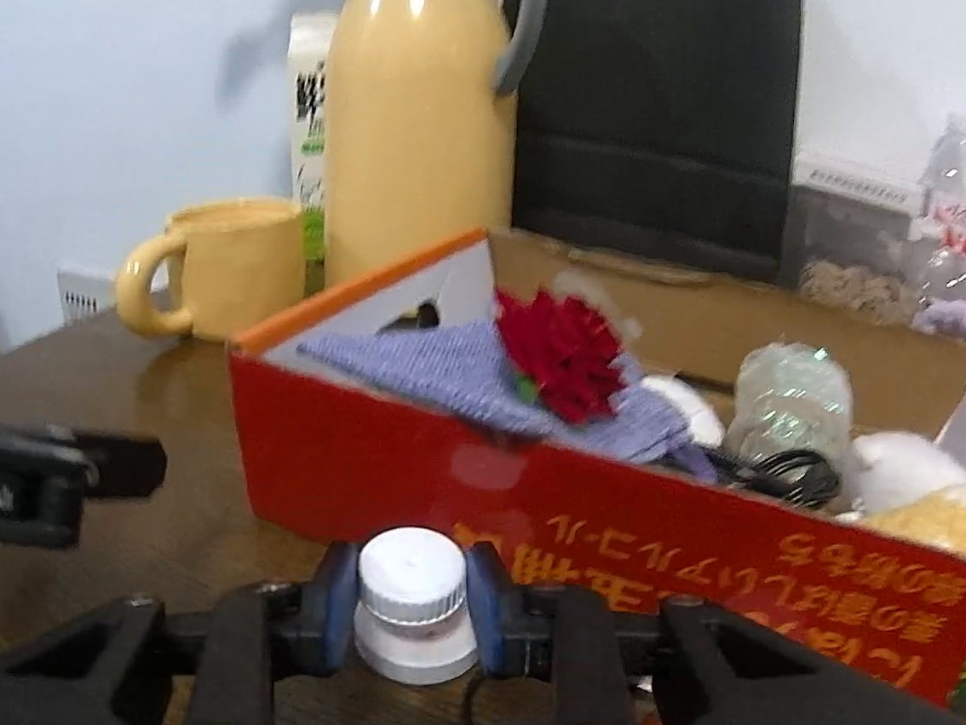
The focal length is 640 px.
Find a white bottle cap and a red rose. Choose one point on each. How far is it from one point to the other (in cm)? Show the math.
White bottle cap: pixel (412, 625), depth ≈ 11.8 cm
Red rose: pixel (560, 344), depth ≈ 21.2 cm
Difference in the image plane ≈ 8.1 cm
Depth difference = 21.2 - 11.8 = 9.4 cm
Straight-line distance = sqrt(difference in the image plane^2 + depth difference^2) = sqrt(8.1^2 + 9.4^2) = 12.4 cm
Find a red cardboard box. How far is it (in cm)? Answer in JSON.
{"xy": [342, 460], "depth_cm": 20.2}
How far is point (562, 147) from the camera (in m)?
0.487
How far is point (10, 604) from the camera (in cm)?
18.9
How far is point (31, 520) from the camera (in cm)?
10.8
